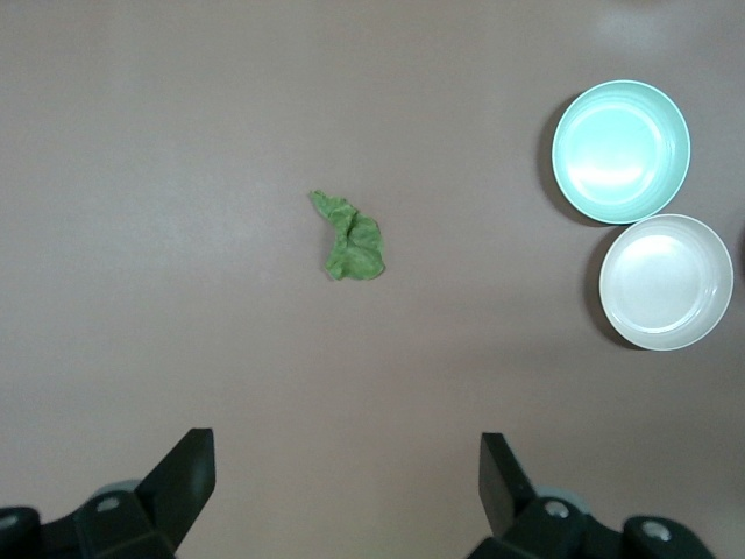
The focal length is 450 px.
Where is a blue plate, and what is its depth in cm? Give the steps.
Location: (622, 140)
Edges: (621, 80), (621, 223)
Size in pixels = 223 − 80 = 143 px
Actual size ≈ 19.8 cm
Distance from the camera = focal length × actual size ÷ size in pixels = 450 × 19.8 ÷ 143 = 62.3 cm
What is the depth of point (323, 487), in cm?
67.9
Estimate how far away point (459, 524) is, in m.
0.690
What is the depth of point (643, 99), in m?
0.636
